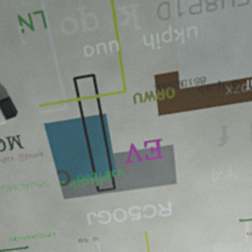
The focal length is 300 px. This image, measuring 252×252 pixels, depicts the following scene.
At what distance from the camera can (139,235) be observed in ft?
0.909

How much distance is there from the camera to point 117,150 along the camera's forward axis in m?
0.230

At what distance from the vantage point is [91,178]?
24.1 centimetres

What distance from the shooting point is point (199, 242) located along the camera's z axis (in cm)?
28.8

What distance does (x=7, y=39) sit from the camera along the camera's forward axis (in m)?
0.177

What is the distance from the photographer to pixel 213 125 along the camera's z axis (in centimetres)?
22.9

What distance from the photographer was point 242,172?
25.4 cm
